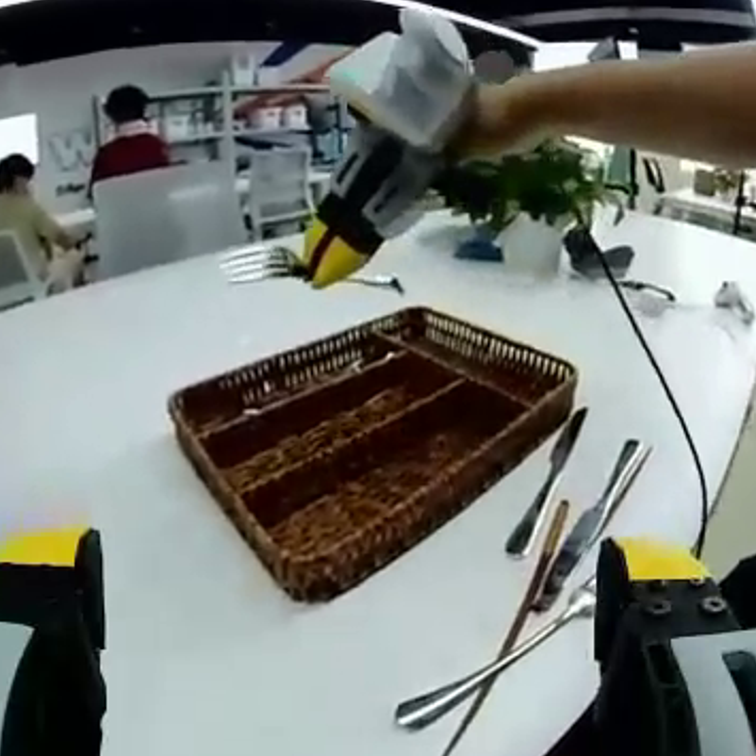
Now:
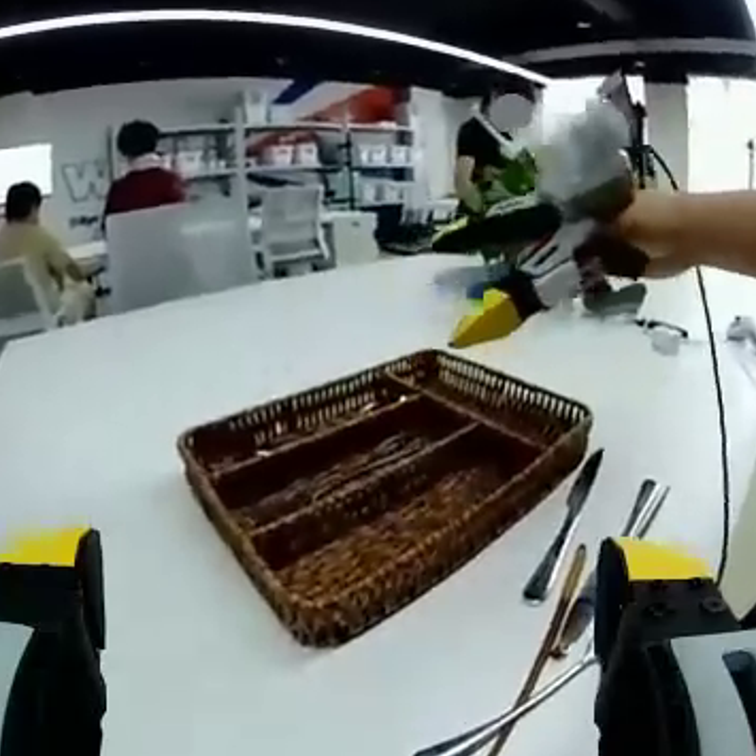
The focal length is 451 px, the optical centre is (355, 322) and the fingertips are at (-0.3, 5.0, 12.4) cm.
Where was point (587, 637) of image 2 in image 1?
[569, 592]
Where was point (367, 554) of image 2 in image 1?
[356, 509]
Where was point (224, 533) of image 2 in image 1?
[215, 492]
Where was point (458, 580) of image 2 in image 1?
[445, 533]
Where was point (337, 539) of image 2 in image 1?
[326, 495]
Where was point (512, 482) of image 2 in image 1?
[497, 438]
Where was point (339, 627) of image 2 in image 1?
[330, 581]
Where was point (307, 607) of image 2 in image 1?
[298, 562]
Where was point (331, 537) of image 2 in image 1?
[320, 493]
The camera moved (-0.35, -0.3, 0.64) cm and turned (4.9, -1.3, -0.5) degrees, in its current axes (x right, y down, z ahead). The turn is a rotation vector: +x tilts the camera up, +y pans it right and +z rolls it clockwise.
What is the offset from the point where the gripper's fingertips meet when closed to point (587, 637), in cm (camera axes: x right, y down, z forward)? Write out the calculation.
In image 1: (569, 592)
Lens distortion: too large to triangulate
Depth by eye ≈ 21.8 cm
Right of the camera ≈ 15.6 cm
Down from the camera ≈ 21.2 cm
Offset = (right, down, depth) - fingertips = (15.6, 21.2, 21.8) - (-0.3, 5.0, 12.4) = (15.9, 16.2, 9.4) cm
Is that point where the fingertips would close? no
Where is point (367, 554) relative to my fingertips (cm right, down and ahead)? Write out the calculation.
In image 1: (356, 509)
Lens distortion: too large to triangulate
Depth by eye ≈ 32.0 cm
Right of the camera ≈ 0.9 cm
Down from the camera ≈ 18.2 cm
Offset = (right, down, depth) - fingertips = (0.9, 18.2, 32.0) - (-0.3, 5.0, 12.4) = (1.2, 13.2, 19.6) cm
Is that point where the fingertips would close? no
